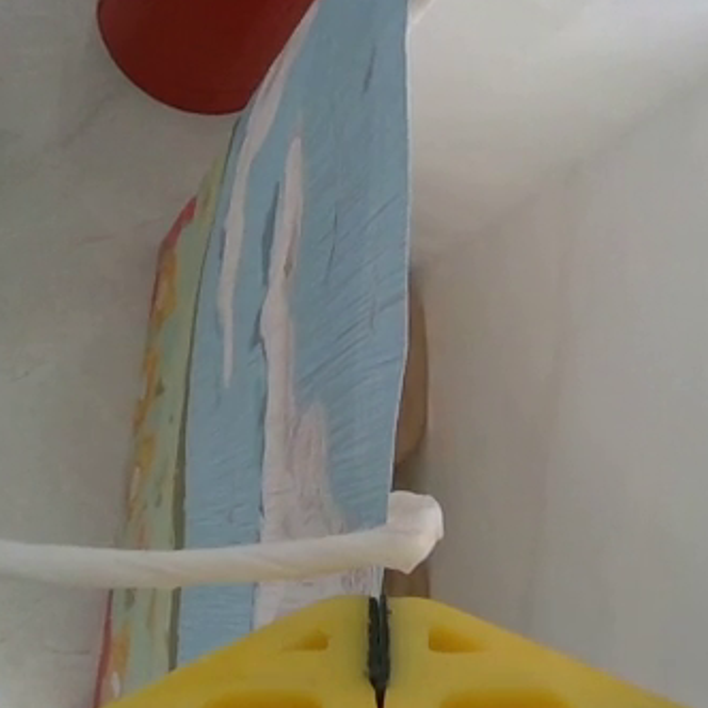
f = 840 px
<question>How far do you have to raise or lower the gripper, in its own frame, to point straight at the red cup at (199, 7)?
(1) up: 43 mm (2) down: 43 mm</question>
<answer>(1) up: 43 mm</answer>
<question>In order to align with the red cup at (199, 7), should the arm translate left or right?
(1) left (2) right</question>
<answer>(1) left</answer>
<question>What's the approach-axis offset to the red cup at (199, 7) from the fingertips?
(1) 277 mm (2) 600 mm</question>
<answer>(1) 277 mm</answer>
